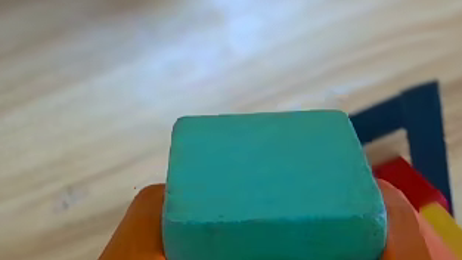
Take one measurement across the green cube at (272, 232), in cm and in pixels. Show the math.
Actual span ≈ 4.1 cm
Endpoints: (163, 236), (385, 228)
Span in pixels = √((385 - 163)² + (236 - 228)²) = 222 px
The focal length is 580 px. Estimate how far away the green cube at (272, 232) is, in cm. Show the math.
Depth = focal length · actual span / span in pixels = 580 · 4.1 / 222 = 10.7 cm
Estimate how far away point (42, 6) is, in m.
0.217
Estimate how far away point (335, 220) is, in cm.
10.6
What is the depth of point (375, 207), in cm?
10.7
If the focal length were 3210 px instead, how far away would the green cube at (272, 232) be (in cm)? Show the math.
Depth = focal length · actual span / span in pixels = 3210 · 4.1 / 222 = 59.3 cm
